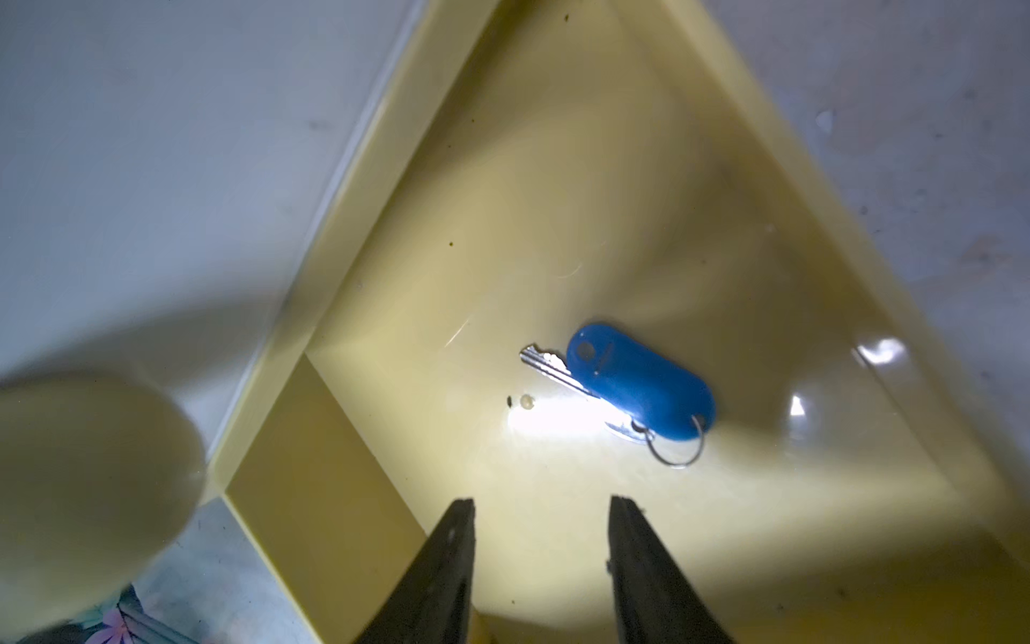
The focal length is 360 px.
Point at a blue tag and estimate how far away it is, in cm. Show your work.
Location: (617, 367)
Opposite edges: (624, 411), (657, 354)
Apparent size = sqrt((657 - 624)**2 + (411 - 354)**2) = 66 px
True size ~ 2.0 cm
Depth = focal length * true size / apparent size = 360 * 2.0 / 66 = 10.9 cm
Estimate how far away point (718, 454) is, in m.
0.116
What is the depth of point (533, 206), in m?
0.119
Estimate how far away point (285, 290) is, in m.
0.067
